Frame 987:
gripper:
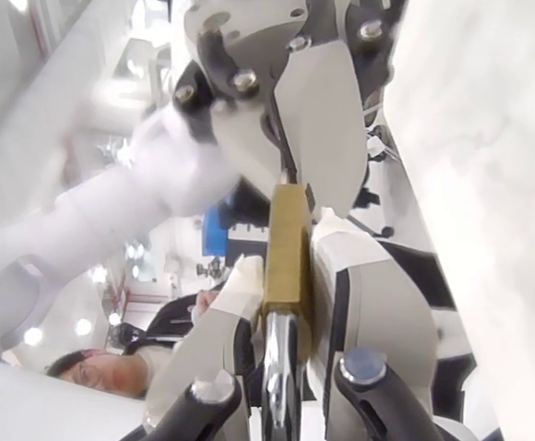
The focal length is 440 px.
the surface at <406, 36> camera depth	51 cm
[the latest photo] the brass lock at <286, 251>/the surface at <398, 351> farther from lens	The brass lock at <286, 251>
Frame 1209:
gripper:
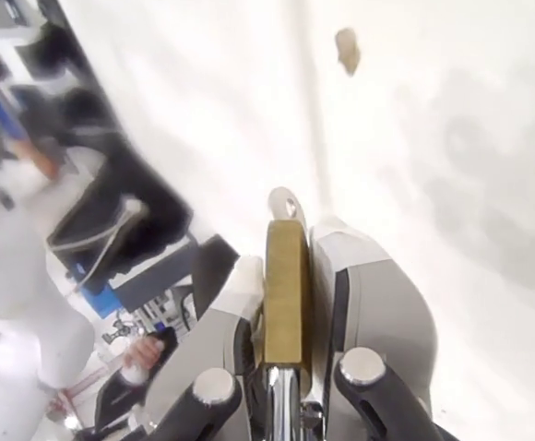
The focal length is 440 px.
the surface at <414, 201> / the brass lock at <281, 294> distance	8 cm
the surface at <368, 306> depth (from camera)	9 cm
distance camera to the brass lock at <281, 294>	9 cm
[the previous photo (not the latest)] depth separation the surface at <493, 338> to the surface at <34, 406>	7 cm
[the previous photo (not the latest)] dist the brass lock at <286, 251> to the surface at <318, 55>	8 cm
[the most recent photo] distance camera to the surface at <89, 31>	42 cm
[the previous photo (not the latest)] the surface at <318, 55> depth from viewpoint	16 cm
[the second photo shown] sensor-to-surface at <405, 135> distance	14 cm
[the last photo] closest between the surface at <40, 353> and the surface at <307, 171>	The surface at <307, 171>
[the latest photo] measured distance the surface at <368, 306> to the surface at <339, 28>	9 cm
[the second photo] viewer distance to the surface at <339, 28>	14 cm
